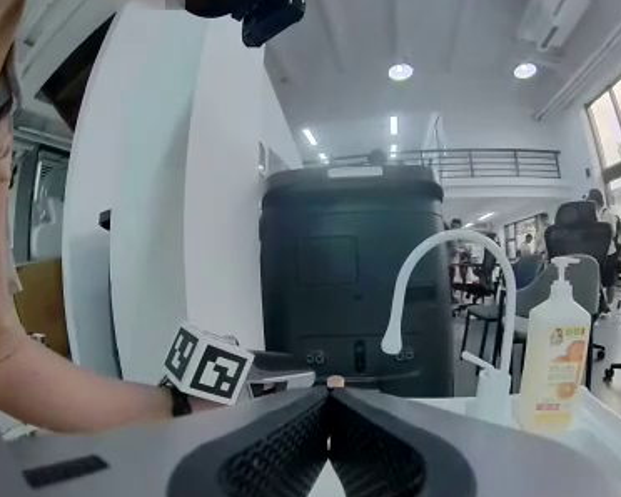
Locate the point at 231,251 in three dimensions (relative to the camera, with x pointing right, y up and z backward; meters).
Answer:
(-0.154, -0.004, -0.483)

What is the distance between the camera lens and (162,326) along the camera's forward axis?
37.2cm

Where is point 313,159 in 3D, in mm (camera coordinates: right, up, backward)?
(43, 2167, -5988)

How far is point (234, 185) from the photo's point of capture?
1.652 feet

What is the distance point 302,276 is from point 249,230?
6.94 inches

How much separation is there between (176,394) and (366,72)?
5.859 meters

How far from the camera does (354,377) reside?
58.2cm

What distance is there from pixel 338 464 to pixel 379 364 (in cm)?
55.4

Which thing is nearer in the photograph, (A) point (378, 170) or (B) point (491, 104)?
(A) point (378, 170)

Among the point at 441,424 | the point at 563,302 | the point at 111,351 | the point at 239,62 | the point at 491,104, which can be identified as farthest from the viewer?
the point at 491,104

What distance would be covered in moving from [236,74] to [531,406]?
866 mm

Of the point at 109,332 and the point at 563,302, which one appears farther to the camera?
the point at 109,332

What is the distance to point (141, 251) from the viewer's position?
0.391 metres

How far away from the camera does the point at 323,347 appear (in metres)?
0.606

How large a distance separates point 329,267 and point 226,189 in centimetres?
30.1

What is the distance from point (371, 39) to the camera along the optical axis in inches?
156.48

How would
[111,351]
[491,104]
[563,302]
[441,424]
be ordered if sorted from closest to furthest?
[441,424] < [563,302] < [111,351] < [491,104]

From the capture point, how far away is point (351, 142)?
5.806 meters

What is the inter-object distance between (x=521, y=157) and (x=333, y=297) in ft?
20.734

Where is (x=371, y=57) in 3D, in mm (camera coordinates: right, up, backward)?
(1117, 3790, -4276)

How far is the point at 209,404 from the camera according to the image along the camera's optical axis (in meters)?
0.244

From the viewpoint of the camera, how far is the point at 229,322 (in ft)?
1.496
